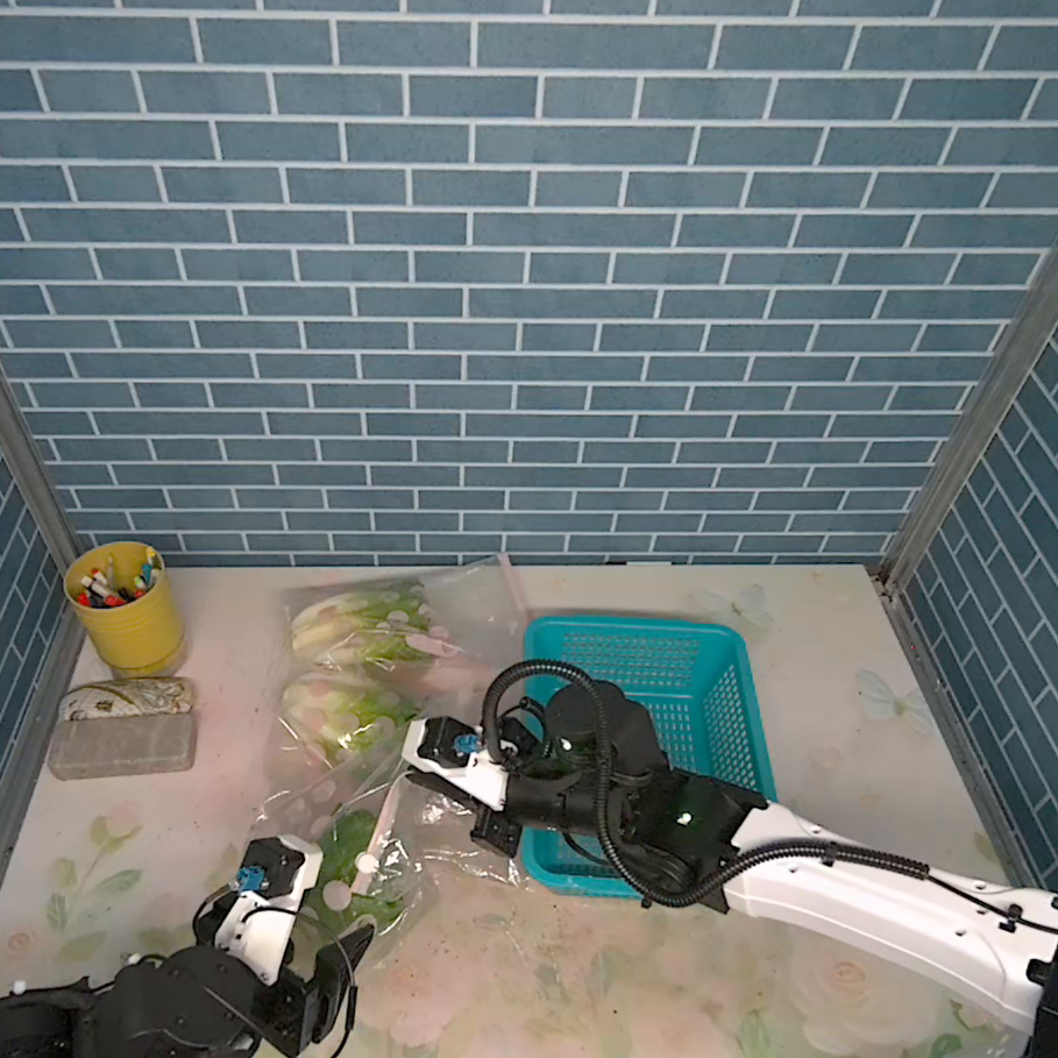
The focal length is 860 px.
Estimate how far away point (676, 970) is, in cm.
88.3
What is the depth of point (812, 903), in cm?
51.9
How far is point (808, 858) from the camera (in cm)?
52.7
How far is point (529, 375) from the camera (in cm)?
102.9
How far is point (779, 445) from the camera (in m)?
1.108
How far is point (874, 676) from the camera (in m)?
1.125
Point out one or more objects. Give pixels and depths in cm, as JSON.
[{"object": "grey rectangular box", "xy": [128, 744], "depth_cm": 101.2}, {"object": "yellow pen cup", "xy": [119, 589], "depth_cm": 107.9}]
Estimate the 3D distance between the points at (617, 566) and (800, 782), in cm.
40.8
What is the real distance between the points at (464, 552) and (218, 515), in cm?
35.5
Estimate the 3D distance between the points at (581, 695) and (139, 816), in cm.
61.2
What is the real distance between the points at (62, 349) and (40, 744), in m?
0.479
